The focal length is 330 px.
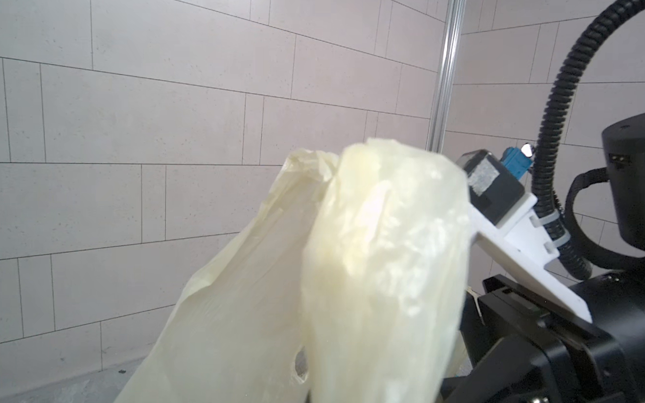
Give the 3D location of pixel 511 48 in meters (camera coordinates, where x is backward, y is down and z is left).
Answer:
(-0.758, -0.347, -0.460)

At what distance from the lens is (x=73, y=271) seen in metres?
0.537

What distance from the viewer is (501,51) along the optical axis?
0.777 m

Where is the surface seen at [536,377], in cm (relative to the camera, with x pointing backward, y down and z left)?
(-13.4, 6.6, -8.7)

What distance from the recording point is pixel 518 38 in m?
0.743

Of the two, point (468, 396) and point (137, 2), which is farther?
point (137, 2)

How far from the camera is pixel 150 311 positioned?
2.011 ft

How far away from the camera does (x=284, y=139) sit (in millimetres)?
687

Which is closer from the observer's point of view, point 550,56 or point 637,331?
point 637,331

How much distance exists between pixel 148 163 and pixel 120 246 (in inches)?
5.41

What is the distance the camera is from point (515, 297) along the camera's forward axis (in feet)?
0.554

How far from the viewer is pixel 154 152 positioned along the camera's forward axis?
56.1 centimetres

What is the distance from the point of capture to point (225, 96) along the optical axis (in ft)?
1.978

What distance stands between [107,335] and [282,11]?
626 millimetres

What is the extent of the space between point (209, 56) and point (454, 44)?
0.658 m

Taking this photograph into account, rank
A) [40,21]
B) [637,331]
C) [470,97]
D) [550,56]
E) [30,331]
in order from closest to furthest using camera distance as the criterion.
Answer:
[637,331]
[40,21]
[30,331]
[550,56]
[470,97]

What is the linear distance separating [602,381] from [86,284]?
25.51 inches

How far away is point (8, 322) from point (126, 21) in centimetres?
45.1

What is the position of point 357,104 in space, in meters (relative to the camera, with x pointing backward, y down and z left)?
(-0.770, -0.216, -0.083)

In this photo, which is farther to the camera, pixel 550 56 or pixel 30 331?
pixel 550 56

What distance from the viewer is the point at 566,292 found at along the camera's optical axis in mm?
147

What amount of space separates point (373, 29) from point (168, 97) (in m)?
0.475

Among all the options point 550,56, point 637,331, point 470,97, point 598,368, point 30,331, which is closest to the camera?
point 598,368
